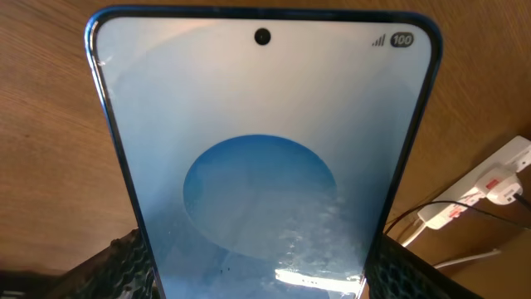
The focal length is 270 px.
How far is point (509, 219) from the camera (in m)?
0.616
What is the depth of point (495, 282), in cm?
67.7
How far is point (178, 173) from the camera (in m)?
0.074
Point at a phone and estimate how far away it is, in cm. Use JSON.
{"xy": [264, 100], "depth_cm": 6.5}
